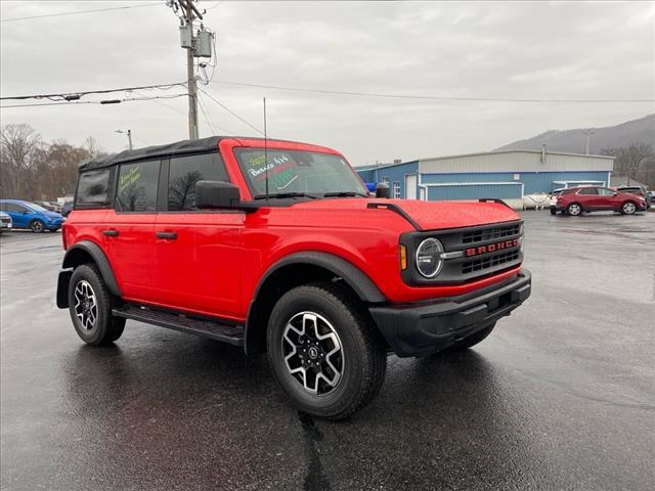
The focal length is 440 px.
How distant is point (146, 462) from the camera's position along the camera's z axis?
8.49 ft

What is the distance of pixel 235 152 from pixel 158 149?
1005 millimetres

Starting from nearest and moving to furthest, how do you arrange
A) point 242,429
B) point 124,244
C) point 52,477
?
point 52,477
point 242,429
point 124,244

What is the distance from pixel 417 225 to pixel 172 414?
2185mm

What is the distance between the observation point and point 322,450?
104 inches

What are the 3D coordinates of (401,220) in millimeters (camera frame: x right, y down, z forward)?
(447, -151, 2664)

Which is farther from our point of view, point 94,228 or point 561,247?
point 561,247

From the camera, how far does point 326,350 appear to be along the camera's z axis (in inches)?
117

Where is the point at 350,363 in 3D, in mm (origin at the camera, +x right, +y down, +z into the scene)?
(143, 736, 2756)

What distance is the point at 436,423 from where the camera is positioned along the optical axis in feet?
9.55

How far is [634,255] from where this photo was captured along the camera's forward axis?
1038 centimetres

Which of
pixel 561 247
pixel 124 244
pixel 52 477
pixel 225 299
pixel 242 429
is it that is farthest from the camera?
pixel 561 247

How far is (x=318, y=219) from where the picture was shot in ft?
9.74

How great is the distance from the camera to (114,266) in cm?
445

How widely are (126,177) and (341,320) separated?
298 cm

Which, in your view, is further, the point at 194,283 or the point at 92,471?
the point at 194,283

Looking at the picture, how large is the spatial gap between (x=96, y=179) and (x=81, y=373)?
211cm

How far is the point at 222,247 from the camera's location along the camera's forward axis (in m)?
3.44

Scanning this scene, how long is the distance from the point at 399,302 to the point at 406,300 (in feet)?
0.15

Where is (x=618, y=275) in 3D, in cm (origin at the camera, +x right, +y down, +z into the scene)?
(522, 54, 793)

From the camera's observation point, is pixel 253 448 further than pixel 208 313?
No

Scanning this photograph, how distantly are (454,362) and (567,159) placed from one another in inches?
1493

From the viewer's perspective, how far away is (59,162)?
69625mm
